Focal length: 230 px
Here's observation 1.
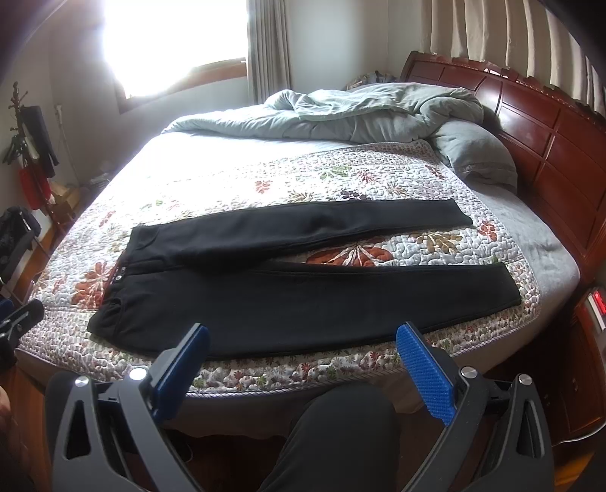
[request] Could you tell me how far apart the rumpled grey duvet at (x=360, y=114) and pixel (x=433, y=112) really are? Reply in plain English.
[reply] The distance separating the rumpled grey duvet at (x=360, y=114) and pixel (x=433, y=112) is roughly 0.33 meters.
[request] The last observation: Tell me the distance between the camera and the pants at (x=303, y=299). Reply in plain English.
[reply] The pants at (x=303, y=299) lie at roughly 0.38 meters from the camera.
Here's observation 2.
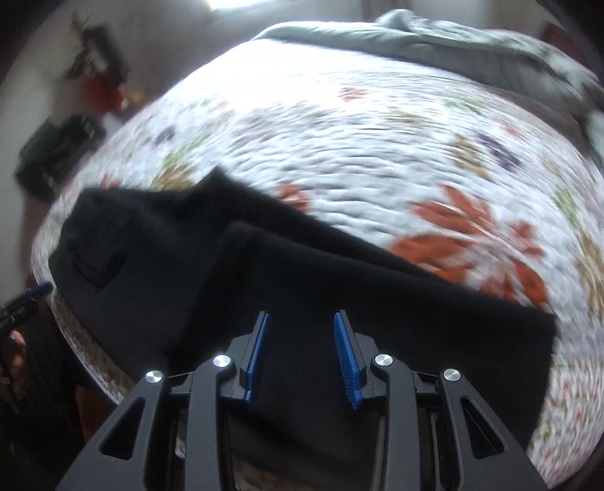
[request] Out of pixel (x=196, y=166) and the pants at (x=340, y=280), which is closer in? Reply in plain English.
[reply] Between pixel (x=196, y=166) and the pants at (x=340, y=280), the lens is nearest to the pants at (x=340, y=280).
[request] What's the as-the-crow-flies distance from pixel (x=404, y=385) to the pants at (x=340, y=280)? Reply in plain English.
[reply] The 3D distance between pixel (x=404, y=385) and the pants at (x=340, y=280) comes to 0.09 meters.
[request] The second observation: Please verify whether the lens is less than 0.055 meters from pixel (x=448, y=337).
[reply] No.
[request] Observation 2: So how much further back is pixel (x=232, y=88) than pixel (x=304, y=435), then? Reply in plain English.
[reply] Along the depth axis, pixel (x=232, y=88) lies beyond pixel (x=304, y=435) by 0.41 meters.
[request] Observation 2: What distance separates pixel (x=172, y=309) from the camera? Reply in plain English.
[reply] Pixel (x=172, y=309) appears at a camera distance of 0.17 meters.
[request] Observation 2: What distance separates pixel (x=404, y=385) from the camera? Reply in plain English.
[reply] From the lens, pixel (x=404, y=385) is about 0.06 meters away.
